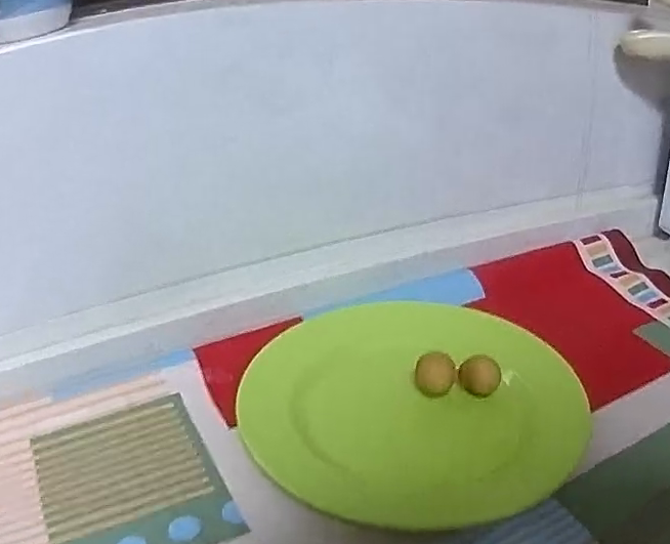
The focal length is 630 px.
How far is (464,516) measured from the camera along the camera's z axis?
11.35 inches

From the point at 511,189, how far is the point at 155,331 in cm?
32.6

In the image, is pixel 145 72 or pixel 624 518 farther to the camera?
pixel 145 72

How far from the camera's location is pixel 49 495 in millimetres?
324

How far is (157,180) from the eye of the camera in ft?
1.293

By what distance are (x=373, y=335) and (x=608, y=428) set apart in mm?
176

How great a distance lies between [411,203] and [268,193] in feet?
0.404

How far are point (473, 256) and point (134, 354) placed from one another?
287mm

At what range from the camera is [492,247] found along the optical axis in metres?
0.534

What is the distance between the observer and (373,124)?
45.3cm

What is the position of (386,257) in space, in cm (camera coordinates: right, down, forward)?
(4.0, -1.2, 49.2)

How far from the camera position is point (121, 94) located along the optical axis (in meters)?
0.361

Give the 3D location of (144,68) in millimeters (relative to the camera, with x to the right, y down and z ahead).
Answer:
(-113, -129, 362)

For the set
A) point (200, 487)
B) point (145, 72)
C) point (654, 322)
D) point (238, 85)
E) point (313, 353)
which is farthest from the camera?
point (654, 322)

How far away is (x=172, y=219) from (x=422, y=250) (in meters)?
0.202

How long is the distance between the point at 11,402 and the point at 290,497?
204mm

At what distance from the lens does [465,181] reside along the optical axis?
1.686 feet

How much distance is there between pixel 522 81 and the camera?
1.646 feet

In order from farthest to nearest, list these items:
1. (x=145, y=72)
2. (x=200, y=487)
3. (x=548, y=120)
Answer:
(x=548, y=120) → (x=145, y=72) → (x=200, y=487)

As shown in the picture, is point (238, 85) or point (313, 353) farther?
point (313, 353)

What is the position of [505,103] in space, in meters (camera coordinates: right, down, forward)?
(0.142, -0.143, 0.502)

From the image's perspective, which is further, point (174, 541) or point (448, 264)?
point (448, 264)

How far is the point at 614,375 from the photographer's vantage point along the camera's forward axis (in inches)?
16.52
